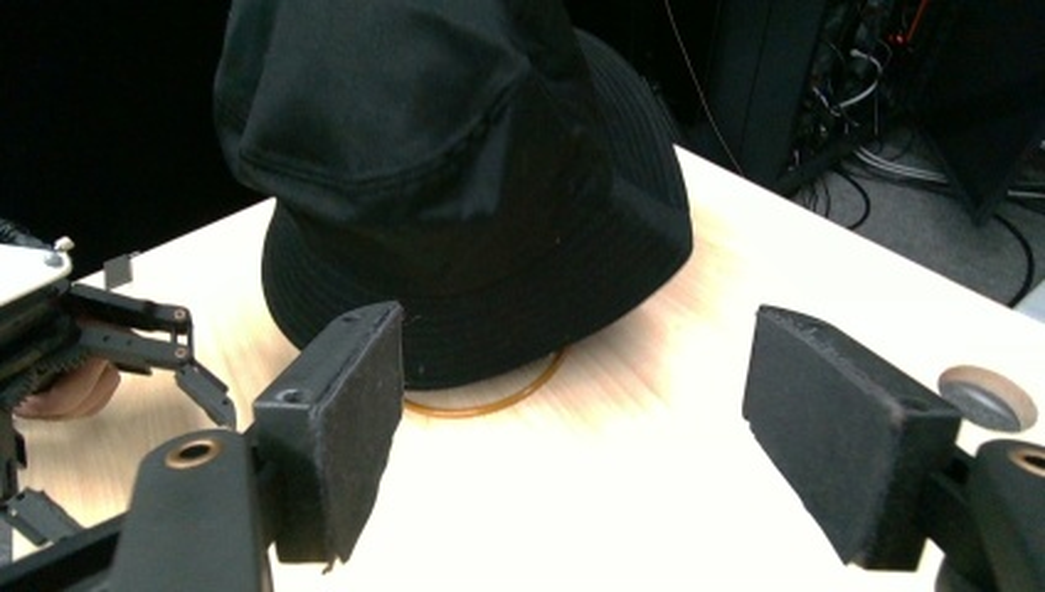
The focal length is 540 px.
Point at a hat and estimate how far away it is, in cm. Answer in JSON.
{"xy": [457, 173], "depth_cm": 21.8}
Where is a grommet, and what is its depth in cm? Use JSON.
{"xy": [982, 398], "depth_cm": 31.6}
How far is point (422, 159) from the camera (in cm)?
21.1
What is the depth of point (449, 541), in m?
0.295
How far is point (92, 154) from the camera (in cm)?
94.6
